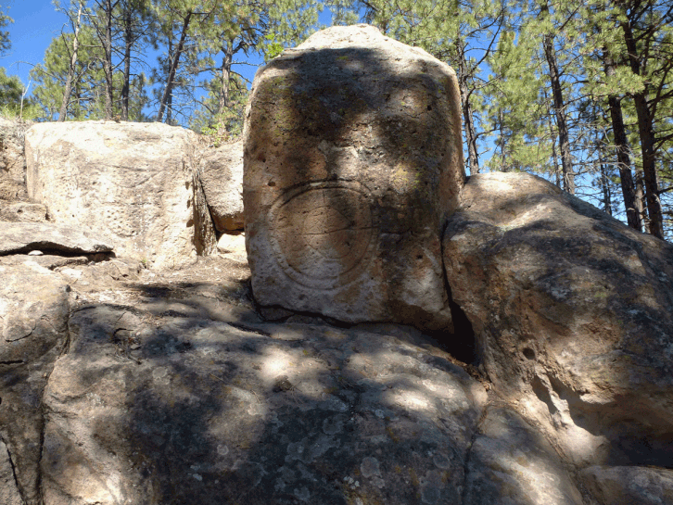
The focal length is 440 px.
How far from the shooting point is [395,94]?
124 inches

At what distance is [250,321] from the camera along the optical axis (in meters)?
3.07

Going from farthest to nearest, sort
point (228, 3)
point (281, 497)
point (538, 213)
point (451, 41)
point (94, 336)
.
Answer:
1. point (228, 3)
2. point (451, 41)
3. point (538, 213)
4. point (94, 336)
5. point (281, 497)

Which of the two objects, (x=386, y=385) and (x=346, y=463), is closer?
(x=346, y=463)

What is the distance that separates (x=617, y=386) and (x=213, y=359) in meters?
2.00

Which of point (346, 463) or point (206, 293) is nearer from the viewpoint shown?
point (346, 463)

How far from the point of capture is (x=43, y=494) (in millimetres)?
1903

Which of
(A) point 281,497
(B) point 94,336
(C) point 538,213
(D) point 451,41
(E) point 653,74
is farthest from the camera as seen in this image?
(D) point 451,41

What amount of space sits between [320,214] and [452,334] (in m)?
1.28

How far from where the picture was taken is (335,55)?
339 cm

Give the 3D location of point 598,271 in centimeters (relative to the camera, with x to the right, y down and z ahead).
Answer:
(144, 11, 242)

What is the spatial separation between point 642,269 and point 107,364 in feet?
9.38

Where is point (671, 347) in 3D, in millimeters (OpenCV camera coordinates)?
(1626, 463, 2135)

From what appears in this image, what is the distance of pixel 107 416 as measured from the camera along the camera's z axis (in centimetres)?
196

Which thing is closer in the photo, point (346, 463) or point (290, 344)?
point (346, 463)

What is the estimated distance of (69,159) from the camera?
12.5 ft

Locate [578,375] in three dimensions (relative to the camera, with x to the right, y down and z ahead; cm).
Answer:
(122, 62, 222)

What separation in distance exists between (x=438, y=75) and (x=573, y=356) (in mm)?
2130

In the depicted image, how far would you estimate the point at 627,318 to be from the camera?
224 centimetres

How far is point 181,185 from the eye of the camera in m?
4.07

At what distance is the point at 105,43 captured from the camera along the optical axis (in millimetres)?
10297

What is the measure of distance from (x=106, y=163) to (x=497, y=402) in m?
3.61

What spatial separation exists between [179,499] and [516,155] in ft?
41.8
